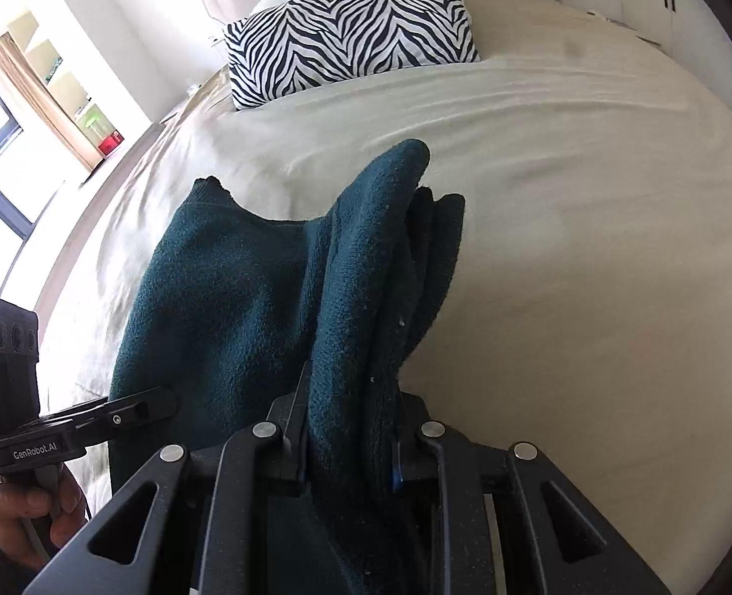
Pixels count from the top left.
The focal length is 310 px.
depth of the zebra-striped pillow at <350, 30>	473 millimetres.
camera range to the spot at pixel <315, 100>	504 millimetres.
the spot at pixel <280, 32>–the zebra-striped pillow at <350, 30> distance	168 millimetres.
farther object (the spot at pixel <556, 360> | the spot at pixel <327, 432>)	The spot at pixel <556, 360>.
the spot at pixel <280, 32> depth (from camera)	494 millimetres.
